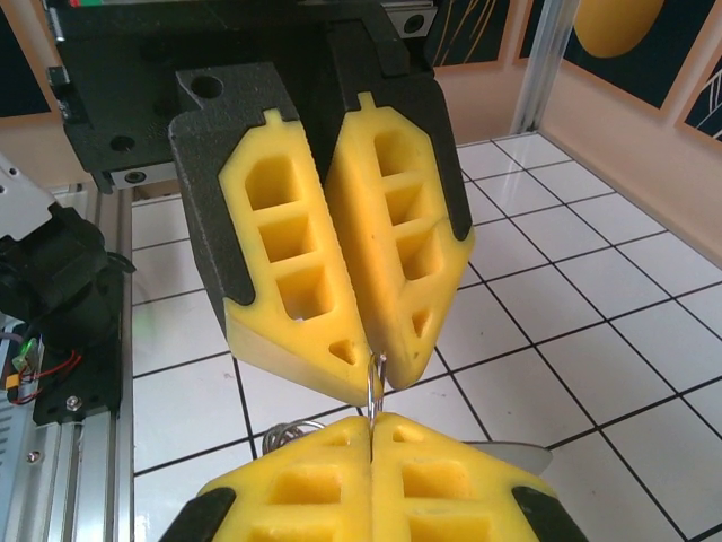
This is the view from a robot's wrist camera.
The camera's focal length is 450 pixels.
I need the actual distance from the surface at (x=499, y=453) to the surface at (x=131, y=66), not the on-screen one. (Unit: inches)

15.6

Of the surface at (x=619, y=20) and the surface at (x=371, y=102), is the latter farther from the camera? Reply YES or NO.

NO

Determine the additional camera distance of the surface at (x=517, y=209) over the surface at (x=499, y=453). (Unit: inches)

10.1

